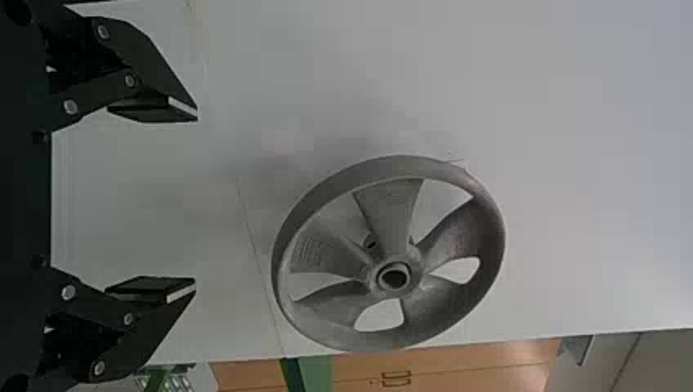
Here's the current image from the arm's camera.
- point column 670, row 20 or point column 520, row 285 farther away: point column 520, row 285
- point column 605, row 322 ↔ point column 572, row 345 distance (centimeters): 99.4
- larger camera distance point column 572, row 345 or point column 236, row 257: point column 572, row 345
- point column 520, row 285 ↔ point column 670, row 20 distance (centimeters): 40.2
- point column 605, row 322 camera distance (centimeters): 64.3
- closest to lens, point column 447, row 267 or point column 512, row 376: point column 447, row 267
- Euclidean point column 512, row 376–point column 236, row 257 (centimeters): 151.9
